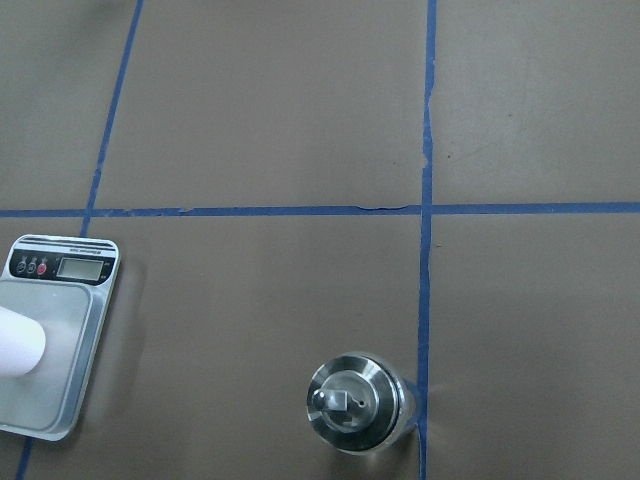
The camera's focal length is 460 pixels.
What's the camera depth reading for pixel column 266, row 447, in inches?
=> 16.5 inches
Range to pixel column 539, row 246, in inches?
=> 16.5 inches
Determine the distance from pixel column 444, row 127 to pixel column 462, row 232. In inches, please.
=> 4.6 inches
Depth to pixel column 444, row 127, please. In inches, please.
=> 18.8 inches
